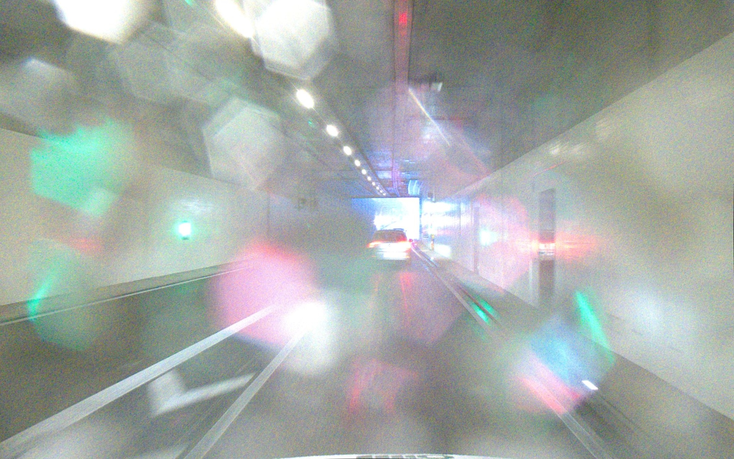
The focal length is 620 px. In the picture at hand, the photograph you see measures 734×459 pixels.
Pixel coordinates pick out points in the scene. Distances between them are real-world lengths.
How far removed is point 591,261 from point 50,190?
1029 cm

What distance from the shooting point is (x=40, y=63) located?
39.4ft

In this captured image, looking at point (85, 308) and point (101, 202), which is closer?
point (85, 308)

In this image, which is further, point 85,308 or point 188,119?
point 188,119

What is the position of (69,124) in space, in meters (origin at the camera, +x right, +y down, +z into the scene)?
(-6.40, -2.04, 13.01)

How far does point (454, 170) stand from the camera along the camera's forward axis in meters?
28.9

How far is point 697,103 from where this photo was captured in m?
5.65

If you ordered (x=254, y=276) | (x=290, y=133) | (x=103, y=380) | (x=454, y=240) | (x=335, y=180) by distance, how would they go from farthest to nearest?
(x=335, y=180)
(x=454, y=240)
(x=290, y=133)
(x=254, y=276)
(x=103, y=380)

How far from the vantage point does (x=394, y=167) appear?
36.1m

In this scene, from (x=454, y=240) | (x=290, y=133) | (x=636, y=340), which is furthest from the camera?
(x=454, y=240)

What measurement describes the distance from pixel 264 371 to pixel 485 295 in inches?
340

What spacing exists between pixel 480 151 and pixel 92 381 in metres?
16.3

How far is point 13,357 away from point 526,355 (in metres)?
5.96

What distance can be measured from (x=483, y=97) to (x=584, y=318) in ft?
31.7

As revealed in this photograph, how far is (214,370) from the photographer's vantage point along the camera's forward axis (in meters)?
6.53

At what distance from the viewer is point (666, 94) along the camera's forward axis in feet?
21.0

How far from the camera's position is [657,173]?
6635 millimetres

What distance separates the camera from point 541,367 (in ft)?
22.4

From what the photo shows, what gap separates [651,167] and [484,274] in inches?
509

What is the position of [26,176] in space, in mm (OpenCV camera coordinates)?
(-6522, -892, 11607)

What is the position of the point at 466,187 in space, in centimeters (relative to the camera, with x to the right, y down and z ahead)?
(372, -143, 2468)

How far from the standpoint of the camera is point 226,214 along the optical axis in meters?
23.8

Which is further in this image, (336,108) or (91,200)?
(336,108)
